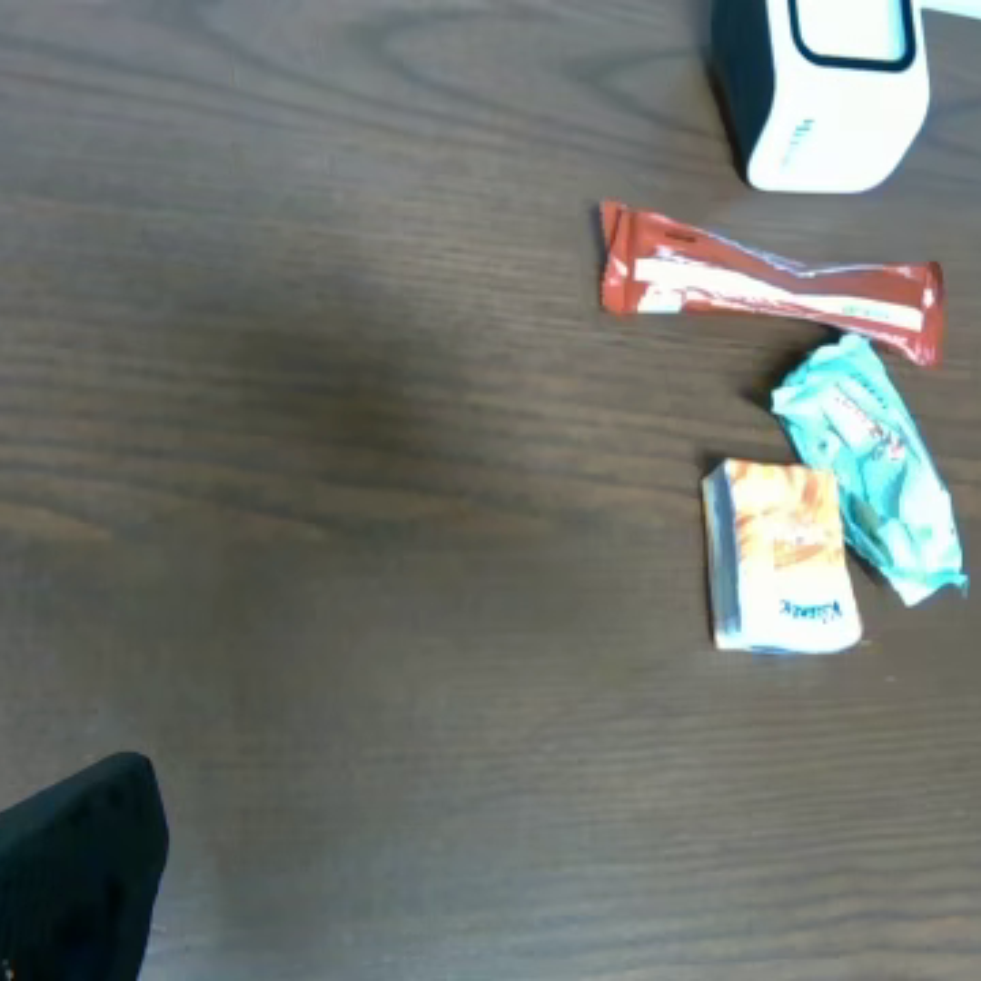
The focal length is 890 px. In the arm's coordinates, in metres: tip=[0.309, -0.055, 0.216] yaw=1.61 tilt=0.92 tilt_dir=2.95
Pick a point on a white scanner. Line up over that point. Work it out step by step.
White scanner: at (816, 58)
Where the gripper would land: (380, 866)
Gap right in the picture ≈ 0.153 m
Gap up in the picture ≈ 0.341 m
Picture right, in the arm's axes = (cos(yaw), sin(yaw)) = (cos(1.61), sin(1.61)) = (-0.039, 0.999)
Picture up, in the arm's axes = (-sin(yaw), cos(yaw)) = (-0.999, -0.039)
Move = gap right × picture right + gap up × picture up = 0.153 × (-0.039, 0.999) + 0.341 × (-0.999, -0.039) = (-0.347, 0.140) m
Goal = tip + move = (0.309, -0.055) + (-0.347, 0.140) = (-0.038, 0.085) m
Distance to move = √((-0.347)² + 0.140²) = 0.374 m
Already lined up (within 0.02 m)? 0.374 ≥ 0.02, so no
